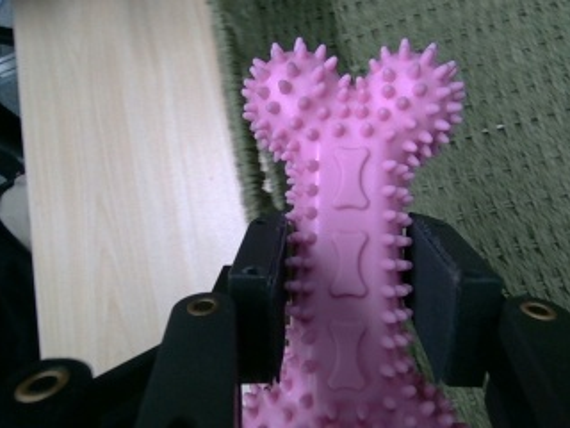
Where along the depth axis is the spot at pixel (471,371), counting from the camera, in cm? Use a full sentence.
The distance between the camera and the spot at pixel (471,371) comes out to 6.9 centimeters.
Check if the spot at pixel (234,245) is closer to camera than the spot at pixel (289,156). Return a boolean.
False
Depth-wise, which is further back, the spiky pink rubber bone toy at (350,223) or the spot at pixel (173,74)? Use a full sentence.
Seen from the camera, of the spiky pink rubber bone toy at (350,223) and the spot at pixel (173,74) the further one is the spot at pixel (173,74).
